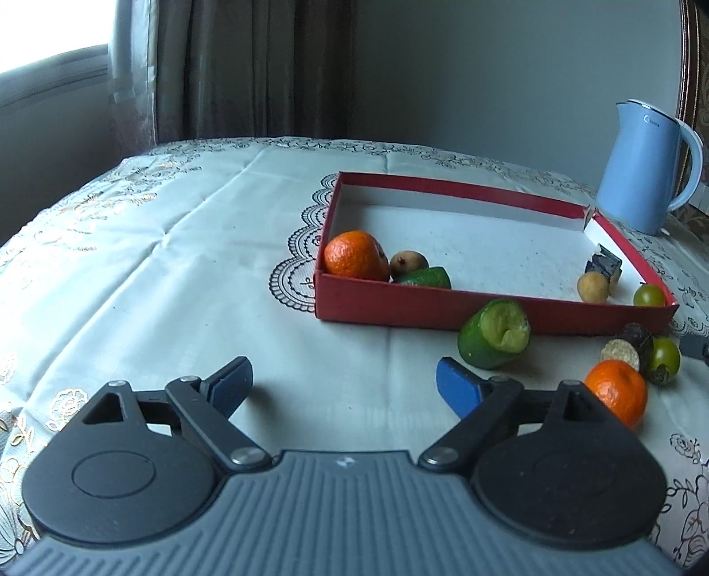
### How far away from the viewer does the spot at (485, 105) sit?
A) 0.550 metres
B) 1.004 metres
B

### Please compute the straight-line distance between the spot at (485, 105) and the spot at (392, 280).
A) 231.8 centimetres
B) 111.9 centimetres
B

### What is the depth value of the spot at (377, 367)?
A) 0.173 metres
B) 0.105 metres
A

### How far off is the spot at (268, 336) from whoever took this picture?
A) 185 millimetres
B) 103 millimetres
A

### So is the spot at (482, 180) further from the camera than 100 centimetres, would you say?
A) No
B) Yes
A

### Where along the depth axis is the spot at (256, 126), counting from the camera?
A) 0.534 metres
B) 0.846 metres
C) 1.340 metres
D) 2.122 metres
B

